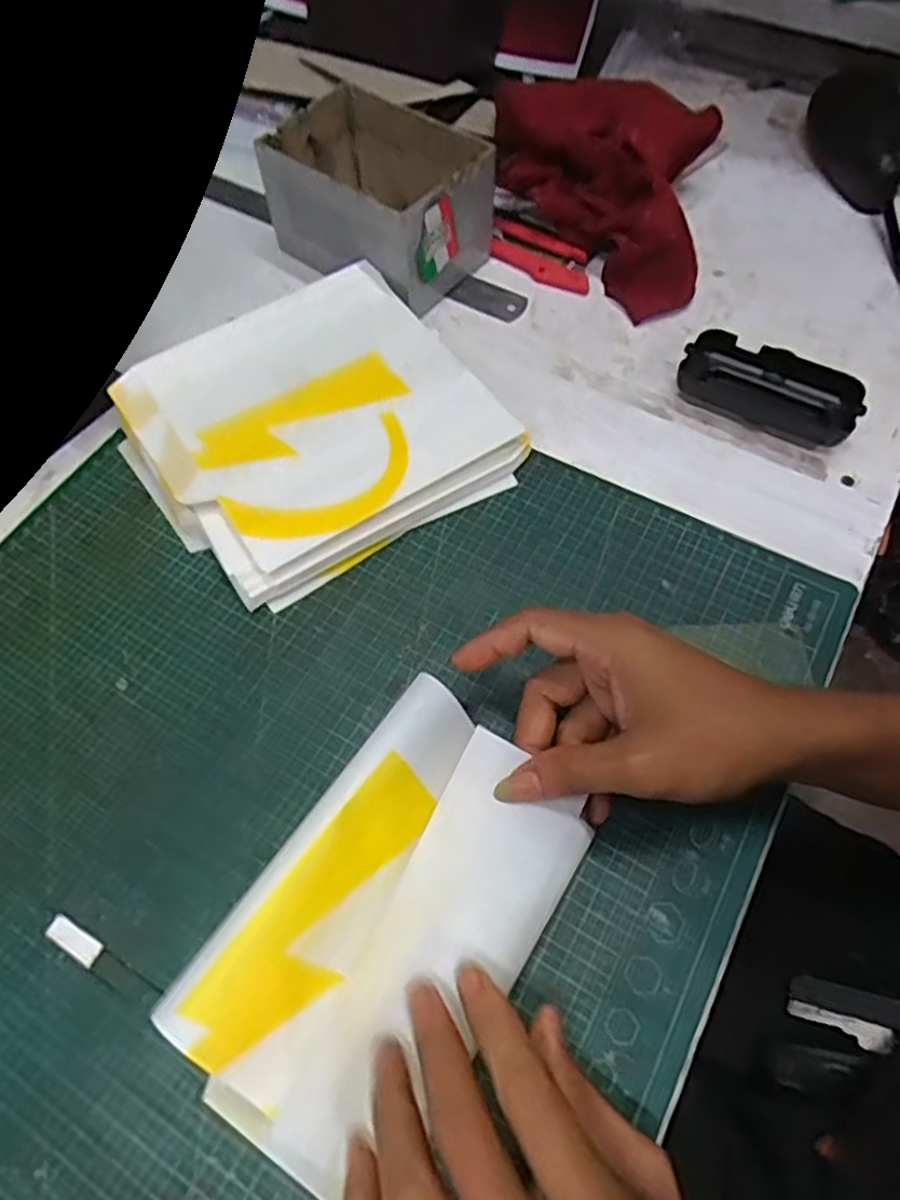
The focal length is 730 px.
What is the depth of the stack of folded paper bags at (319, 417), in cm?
45.8
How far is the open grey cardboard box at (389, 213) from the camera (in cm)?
53.6
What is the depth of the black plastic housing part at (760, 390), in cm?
47.0
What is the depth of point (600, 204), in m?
0.516
